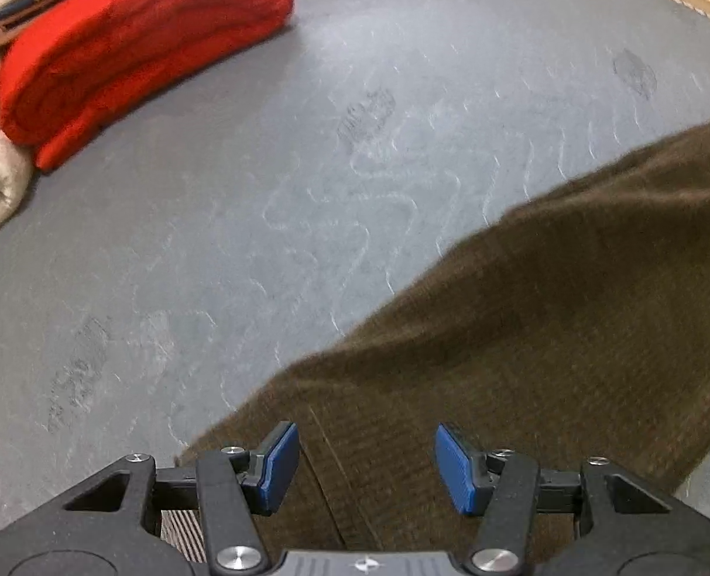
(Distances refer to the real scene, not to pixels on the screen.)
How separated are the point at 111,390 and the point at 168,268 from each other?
13.9 cm

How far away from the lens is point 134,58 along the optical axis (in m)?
0.629

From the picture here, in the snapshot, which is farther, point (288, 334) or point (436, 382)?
point (288, 334)

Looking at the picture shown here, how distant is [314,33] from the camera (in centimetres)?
71.4

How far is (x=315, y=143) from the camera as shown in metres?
0.495

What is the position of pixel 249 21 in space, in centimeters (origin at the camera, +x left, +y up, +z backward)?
(20.2, 50.5, -69.8)

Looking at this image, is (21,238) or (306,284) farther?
(21,238)

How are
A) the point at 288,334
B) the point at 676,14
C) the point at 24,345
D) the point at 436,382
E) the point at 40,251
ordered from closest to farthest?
1. the point at 436,382
2. the point at 288,334
3. the point at 24,345
4. the point at 40,251
5. the point at 676,14

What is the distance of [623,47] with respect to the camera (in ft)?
1.782

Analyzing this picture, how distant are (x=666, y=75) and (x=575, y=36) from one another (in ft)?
0.552

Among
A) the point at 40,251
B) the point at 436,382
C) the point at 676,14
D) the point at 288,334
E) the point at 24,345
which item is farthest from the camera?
the point at 676,14

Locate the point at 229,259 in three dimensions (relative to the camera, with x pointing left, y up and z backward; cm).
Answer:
(12.2, 2.8, -41.4)

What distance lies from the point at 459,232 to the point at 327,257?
4.67 inches

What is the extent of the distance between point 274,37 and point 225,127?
0.322m

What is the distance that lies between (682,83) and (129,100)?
0.930 metres

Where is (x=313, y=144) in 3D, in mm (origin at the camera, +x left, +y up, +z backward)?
(50, 170, -496)

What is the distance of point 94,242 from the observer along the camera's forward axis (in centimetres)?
49.5

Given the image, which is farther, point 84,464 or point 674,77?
point 674,77

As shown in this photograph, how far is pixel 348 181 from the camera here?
0.443 metres

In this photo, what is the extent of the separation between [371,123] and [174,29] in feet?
1.471

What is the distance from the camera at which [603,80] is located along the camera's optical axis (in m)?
0.487

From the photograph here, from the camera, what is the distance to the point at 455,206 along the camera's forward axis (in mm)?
394

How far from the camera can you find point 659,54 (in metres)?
0.525
